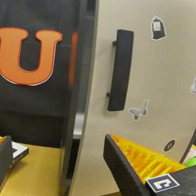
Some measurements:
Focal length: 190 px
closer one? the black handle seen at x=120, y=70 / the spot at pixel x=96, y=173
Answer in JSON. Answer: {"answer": "black handle seen at x=120, y=70"}
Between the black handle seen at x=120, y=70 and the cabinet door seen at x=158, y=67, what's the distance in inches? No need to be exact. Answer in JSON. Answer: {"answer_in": 4}
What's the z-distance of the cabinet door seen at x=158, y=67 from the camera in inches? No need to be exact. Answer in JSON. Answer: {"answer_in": 14}
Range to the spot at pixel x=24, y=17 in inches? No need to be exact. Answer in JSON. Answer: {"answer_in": 29}
